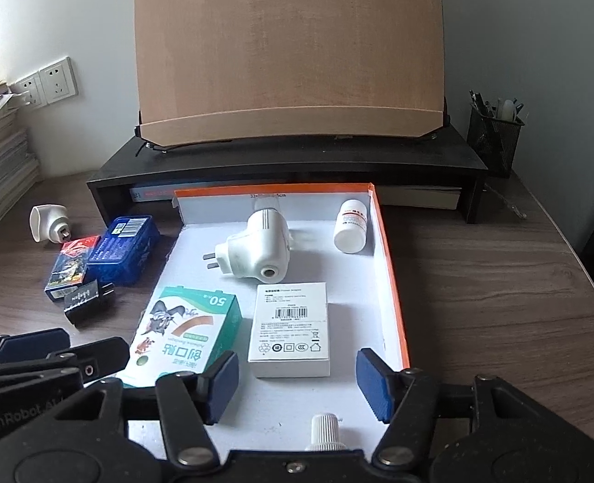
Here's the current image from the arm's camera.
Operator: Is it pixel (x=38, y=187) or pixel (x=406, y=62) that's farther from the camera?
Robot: Pixel (x=38, y=187).
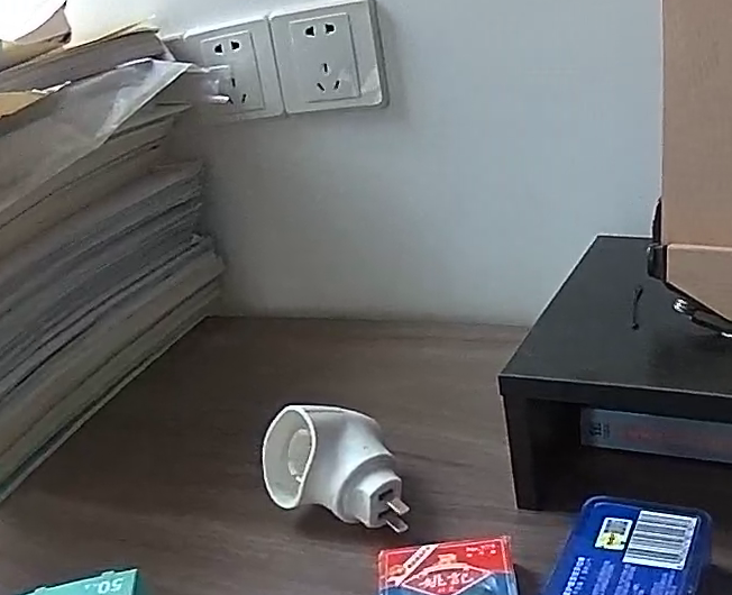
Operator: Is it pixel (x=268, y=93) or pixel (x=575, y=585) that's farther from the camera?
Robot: Pixel (x=268, y=93).
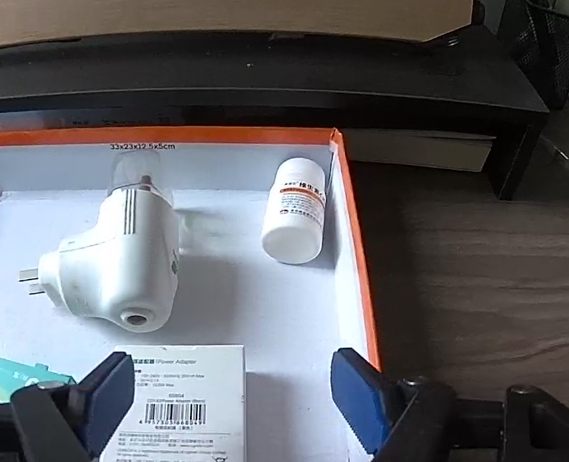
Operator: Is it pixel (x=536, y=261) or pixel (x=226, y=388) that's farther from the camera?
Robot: Pixel (x=536, y=261).
